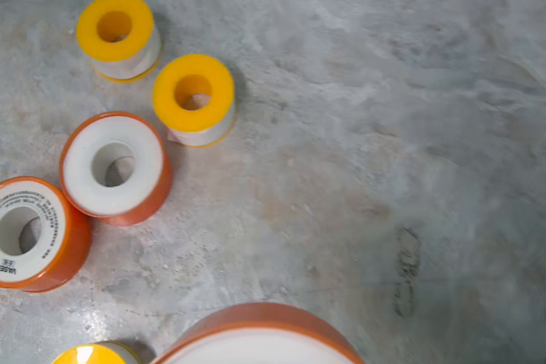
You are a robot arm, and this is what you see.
On a mirror-reversed display of this view, which side of the orange-rimmed sealing tape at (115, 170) would the orange-rimmed white-faced spool at (260, 360) show up on, left or right?
Answer:
left
If you trim the photo inward from its left edge, which gets cut off first, the orange-rimmed sealing tape or the orange-rimmed white-faced spool at (260, 360)?
Answer:
the orange-rimmed sealing tape
Moving your eyes downward from the top of the picture, which do you hit first: the orange-rimmed sealing tape or the small yellow plastic spool at (194, 83)?
Answer:
the small yellow plastic spool
